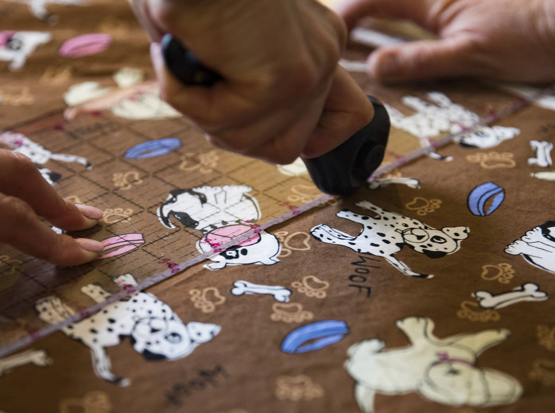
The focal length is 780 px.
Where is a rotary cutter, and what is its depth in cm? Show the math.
Position in the image: (323, 167)
Edges: (163, 54), (374, 169)
Apparent span = sqrt((374 - 163)^2 + (169 - 54)^2) = 240 px
True span: about 14.0 cm
Distance = focal length * true span / apparent span = 780 * 14.0 / 240 = 45.5 cm
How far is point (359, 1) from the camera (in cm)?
64.8
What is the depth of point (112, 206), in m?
0.480
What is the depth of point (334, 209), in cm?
47.4
